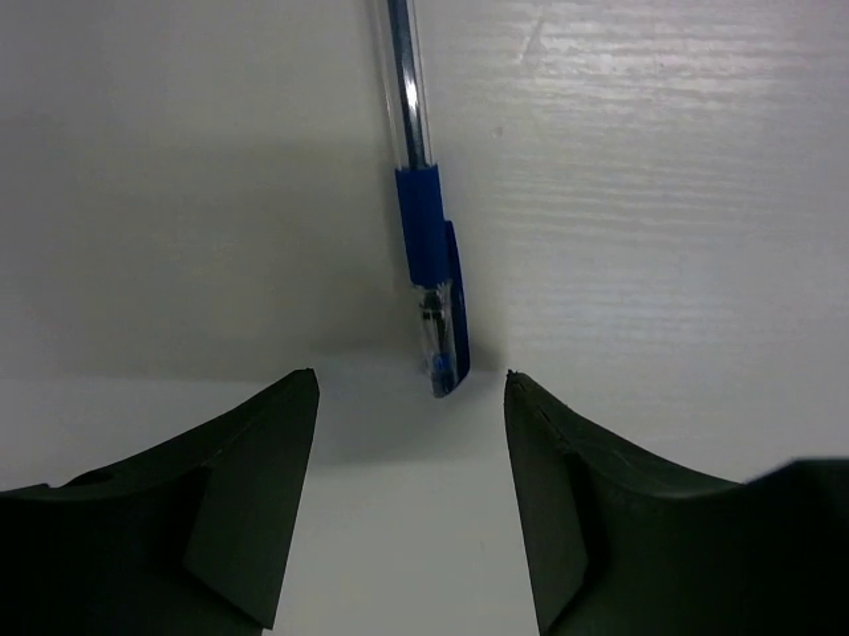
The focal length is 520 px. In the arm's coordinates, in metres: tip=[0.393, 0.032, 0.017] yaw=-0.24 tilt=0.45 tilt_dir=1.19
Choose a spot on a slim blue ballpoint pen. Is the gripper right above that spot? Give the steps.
Slim blue ballpoint pen: at (429, 235)
Spot straight below the gripper: (405, 372)
Offset right in the image ≈ 0.007 m
Offset up in the image ≈ 0.044 m
Image right, in the arm's axes = (cos(yaw), sin(yaw)) = (cos(-0.24), sin(-0.24)) = (0.971, -0.238)
Image up, in the arm's axes = (-sin(yaw), cos(yaw)) = (0.238, 0.971)
Move = offset right × image right + offset up × image up = 0.007 × (0.971, -0.238) + 0.044 × (0.238, 0.971) = (0.017, 0.041) m
Target = tip + move = (0.393, 0.032) + (0.017, 0.041) = (0.410, 0.073) m
Distance to move = √(0.017² + 0.041²) = 0.044 m
Lined up (within 0.02 m)? 0.044 ≥ 0.02, so no
